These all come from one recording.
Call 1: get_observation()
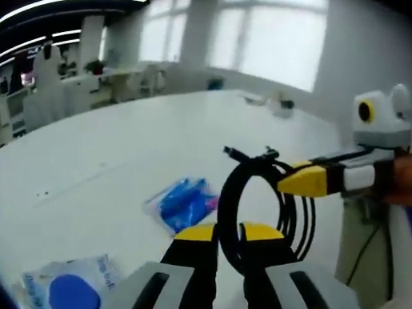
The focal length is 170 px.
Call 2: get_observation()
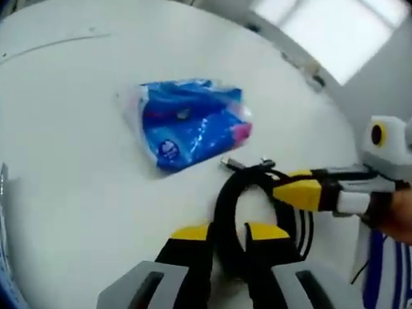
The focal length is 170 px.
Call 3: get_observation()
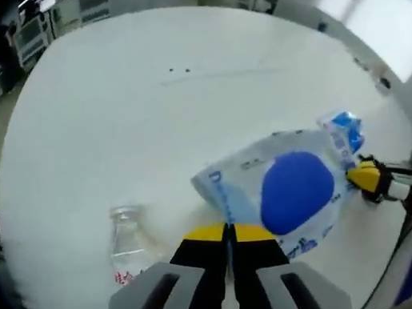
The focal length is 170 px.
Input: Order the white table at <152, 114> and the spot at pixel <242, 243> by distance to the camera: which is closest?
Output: the spot at pixel <242, 243>
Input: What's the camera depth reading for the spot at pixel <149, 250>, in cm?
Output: 13.0 cm
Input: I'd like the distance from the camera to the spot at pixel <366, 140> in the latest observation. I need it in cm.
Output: 31.0 cm
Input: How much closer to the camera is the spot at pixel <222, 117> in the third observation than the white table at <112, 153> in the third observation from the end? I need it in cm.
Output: 21.1 cm
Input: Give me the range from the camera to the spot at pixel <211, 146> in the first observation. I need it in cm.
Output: 57.7 cm
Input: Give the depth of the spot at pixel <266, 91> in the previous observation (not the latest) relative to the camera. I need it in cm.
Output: 34.4 cm
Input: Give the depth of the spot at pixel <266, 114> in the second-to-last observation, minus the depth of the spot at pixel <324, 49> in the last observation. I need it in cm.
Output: -33.8 cm
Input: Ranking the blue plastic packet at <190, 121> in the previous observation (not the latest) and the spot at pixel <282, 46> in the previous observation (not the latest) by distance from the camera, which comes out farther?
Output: the spot at pixel <282, 46> in the previous observation (not the latest)
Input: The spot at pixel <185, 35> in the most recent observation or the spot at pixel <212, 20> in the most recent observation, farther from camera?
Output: the spot at pixel <212, 20> in the most recent observation
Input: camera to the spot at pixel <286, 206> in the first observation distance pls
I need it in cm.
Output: 14.7 cm
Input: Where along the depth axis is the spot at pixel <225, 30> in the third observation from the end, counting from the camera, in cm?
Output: 208.0 cm
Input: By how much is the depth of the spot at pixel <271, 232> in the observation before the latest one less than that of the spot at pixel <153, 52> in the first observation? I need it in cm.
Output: 308.1 cm
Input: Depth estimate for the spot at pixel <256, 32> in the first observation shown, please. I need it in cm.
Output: 182.8 cm
